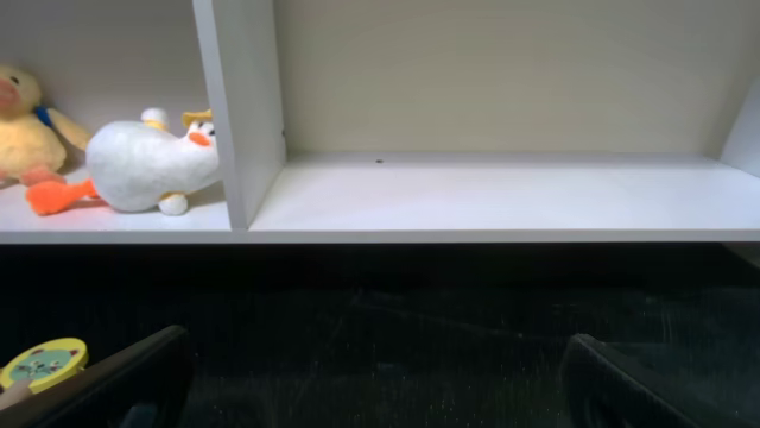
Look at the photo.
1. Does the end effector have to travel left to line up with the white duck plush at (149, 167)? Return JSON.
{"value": true}
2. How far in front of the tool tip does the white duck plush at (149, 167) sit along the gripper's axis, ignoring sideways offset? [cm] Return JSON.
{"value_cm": 21.9}
